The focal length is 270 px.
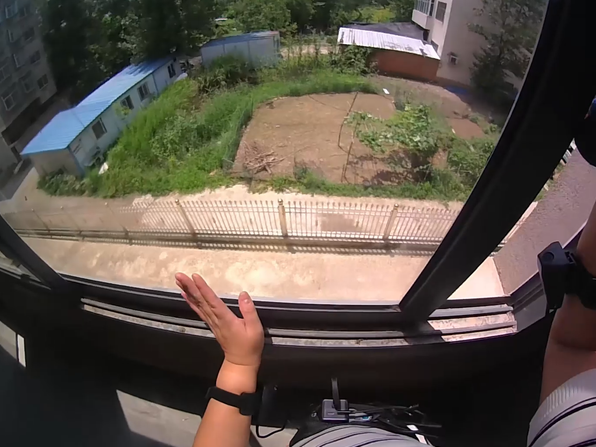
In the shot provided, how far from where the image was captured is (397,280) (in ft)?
1.631

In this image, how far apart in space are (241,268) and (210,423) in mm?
309

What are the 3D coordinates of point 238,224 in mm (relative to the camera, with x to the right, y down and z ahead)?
(-1418, 5, 6337)

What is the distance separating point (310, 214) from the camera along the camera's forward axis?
6340mm

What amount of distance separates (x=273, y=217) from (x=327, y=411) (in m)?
5.973

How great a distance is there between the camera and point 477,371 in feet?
3.711

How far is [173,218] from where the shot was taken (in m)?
6.479

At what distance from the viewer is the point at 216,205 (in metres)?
6.260

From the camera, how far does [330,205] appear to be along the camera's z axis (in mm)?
6344

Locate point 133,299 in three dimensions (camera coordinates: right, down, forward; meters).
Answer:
(-0.330, 0.144, 0.447)

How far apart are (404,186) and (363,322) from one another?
8985 millimetres

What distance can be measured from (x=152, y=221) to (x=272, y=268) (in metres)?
7.139

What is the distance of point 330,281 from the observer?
0.505m

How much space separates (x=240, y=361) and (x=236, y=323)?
62mm

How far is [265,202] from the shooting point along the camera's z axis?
5943 millimetres

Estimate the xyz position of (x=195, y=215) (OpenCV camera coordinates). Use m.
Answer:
(-2.481, -0.220, 6.218)

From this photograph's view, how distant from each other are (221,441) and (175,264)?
1.227 feet

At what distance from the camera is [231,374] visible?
0.342 metres
